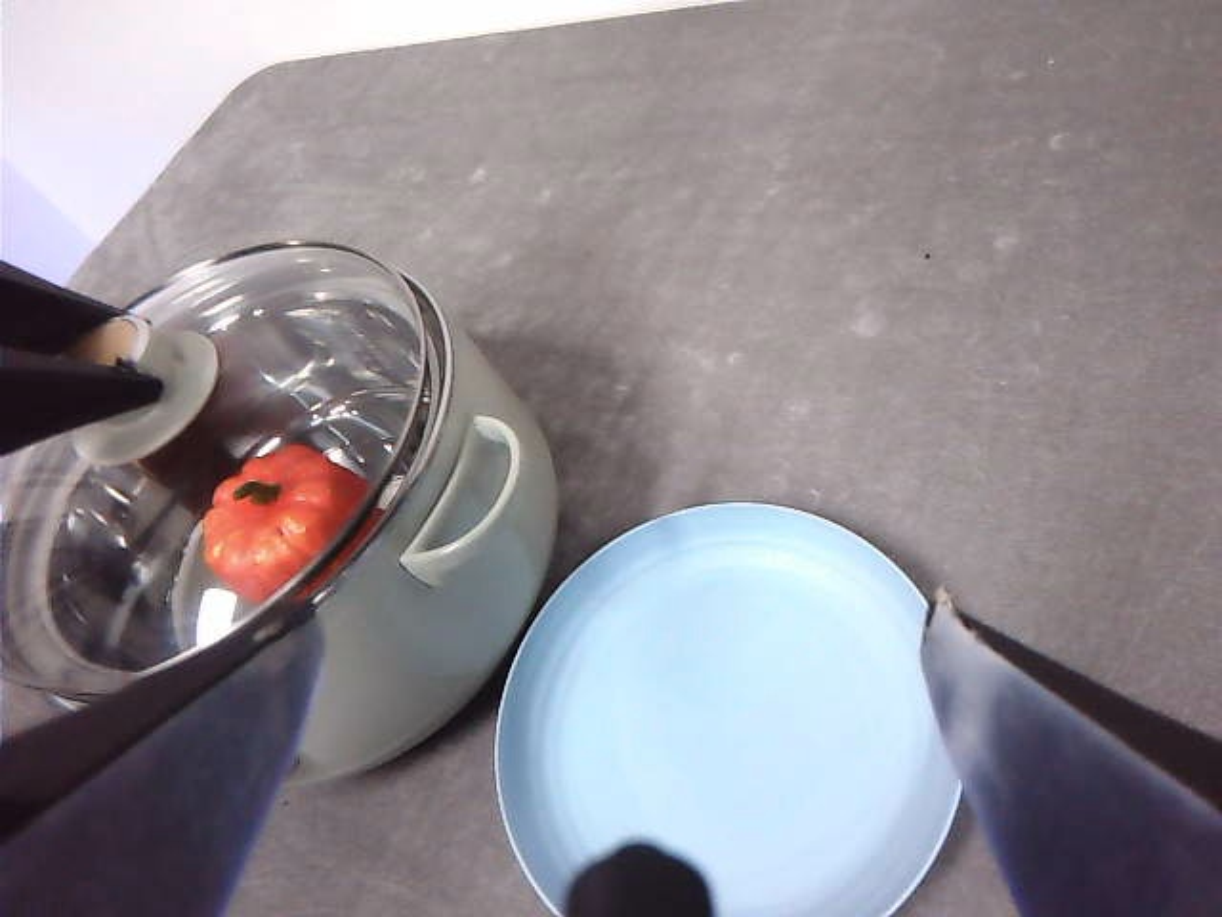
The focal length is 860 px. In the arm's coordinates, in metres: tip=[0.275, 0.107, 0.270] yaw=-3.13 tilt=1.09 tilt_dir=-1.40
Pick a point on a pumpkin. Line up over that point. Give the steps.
Pumpkin: at (285, 520)
Going straight down, the gripper lands: below the image
Offset right in the image ≈ -0.207 m
Offset up in the image ≈ 0.164 m
Image right, in the arm's axes = (cos(yaw), sin(yaw)) = (cos(-3.13), sin(-3.13)) = (-1.000, -0.012)
Image up, in the arm's axes = (-sin(yaw), cos(yaw)) = (0.012, -1.000)
Move = offset right · image right + offset up · image up = -0.207 · (-1.000, -0.012) + 0.164 · (0.012, -1.000) = (0.209, -0.162) m
Goal = tip + move = (0.275, 0.107) + (0.209, -0.162) = (0.484, -0.055) m
Length of the move = √(0.209² + (-0.162)²) = 0.264 m
Lined up before moving (within 0.02 m)? 0.264 ≥ 0.02, so no
